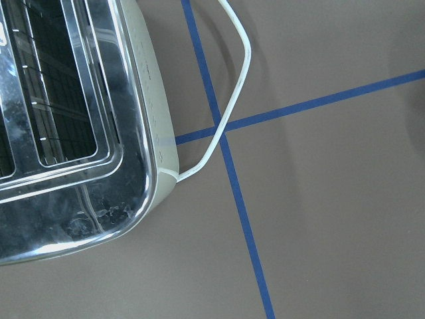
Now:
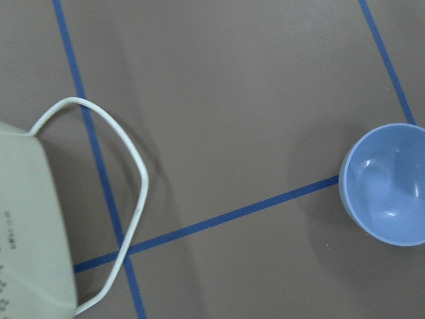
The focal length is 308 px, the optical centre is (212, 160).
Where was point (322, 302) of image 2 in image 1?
[413, 189]
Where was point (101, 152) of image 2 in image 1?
[198, 26]
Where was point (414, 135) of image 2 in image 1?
out of view
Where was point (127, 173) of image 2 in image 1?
[225, 50]
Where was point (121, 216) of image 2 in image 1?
[217, 93]
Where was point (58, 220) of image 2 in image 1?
[162, 86]
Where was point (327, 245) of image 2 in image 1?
[424, 135]
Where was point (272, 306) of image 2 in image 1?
[364, 190]
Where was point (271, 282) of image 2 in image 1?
[365, 167]
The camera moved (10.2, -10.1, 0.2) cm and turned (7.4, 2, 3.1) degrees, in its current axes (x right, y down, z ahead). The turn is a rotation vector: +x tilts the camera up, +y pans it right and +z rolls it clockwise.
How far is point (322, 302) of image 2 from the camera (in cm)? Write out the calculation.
Match in image 1: (413, 189)
Lens distortion: small
With the camera's turn undone = (413, 189) rotated by (-7.4, -2, -3.1) degrees = (404, 218)
Disparity in y = 218 − 302 = -84 px
Pixels from centre = 218 − 160 = 58 px
Depth = (focal length × move down − pixels from centre × move ahead) ÷ disparity = (308 × (-10.1) − 58 × 0.2) ÷ (-84) = (-3110.8 − 11.6) ÷ (-84) = -3122.4 ÷ (-84) = 37.2 cm
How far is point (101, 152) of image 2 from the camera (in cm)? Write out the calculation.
Match in image 1: (198, 26)
Lens distortion: small
With the camera's turn undone = (198, 26) rotated by (-7.4, -2, -3.1) degrees = (182, 72)
Disparity in x = 182 − 101 = 81 px
Pixels from centre = 182 − 212 = -30 px
Depth = (focal length × move right − pixels from centre × move ahead) ÷ disparity = (308 × 10.2 − (-30) × 0.2) ÷ 81 = (3141.6 − (-6)) ÷ 81 = 3147.6 ÷ 81 = 38.9 cm
